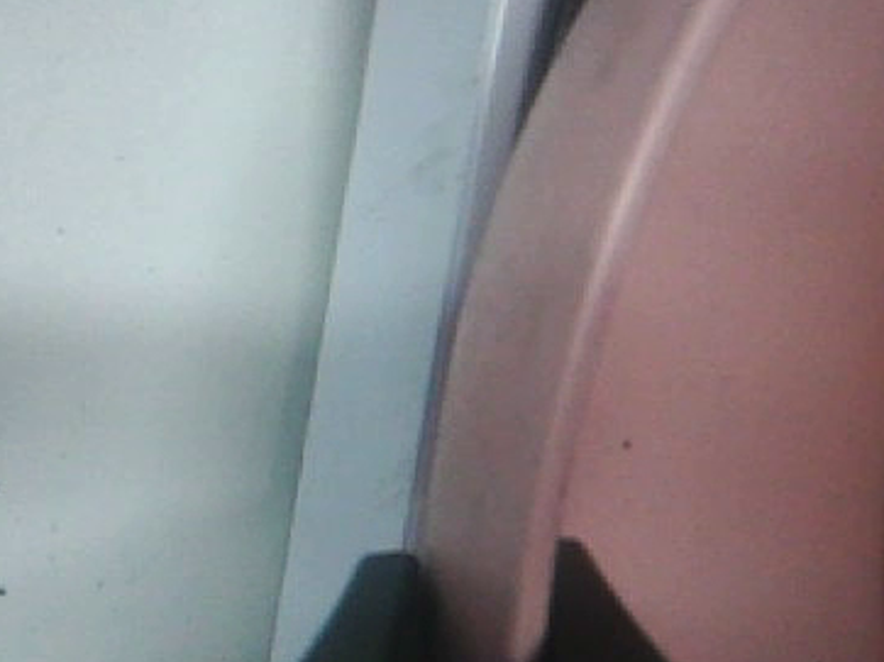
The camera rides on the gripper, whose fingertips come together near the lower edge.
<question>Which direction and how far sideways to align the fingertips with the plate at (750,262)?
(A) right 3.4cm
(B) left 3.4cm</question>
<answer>A</answer>
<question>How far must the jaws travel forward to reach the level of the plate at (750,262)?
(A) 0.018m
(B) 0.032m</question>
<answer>B</answer>
